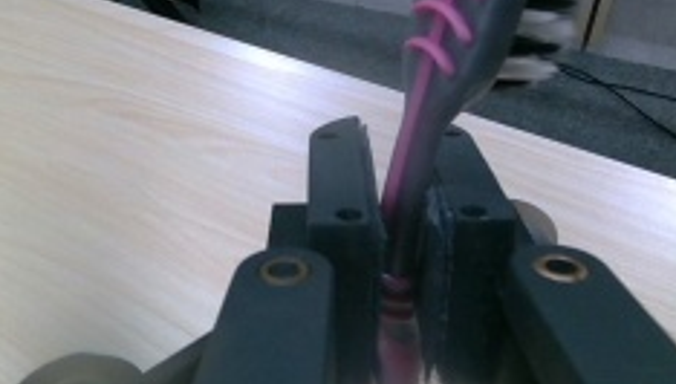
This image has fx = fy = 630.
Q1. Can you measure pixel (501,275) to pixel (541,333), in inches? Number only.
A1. 0.6

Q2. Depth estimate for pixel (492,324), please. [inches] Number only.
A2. 3.2

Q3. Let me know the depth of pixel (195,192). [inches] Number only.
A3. 16.3

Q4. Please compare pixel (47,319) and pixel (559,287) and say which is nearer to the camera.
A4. pixel (559,287)

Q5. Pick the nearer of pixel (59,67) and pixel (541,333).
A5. pixel (541,333)

